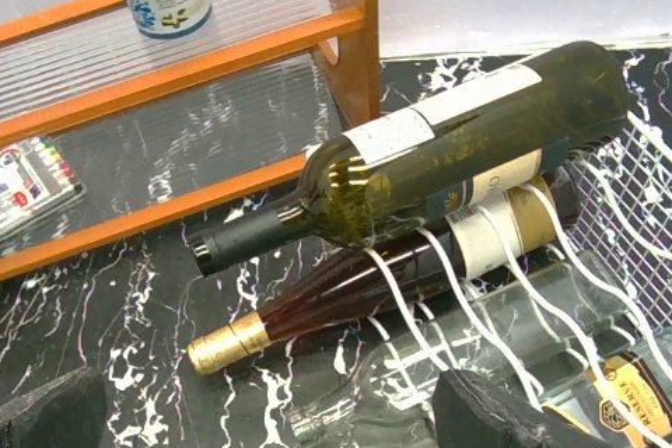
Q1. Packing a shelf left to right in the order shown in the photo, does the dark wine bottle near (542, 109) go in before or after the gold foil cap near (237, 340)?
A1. After.

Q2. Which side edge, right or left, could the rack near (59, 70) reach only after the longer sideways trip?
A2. Right.

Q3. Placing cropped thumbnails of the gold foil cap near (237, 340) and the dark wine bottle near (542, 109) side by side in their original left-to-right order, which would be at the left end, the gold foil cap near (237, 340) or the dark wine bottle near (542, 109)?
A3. The gold foil cap.

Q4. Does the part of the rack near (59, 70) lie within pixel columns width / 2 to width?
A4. No.

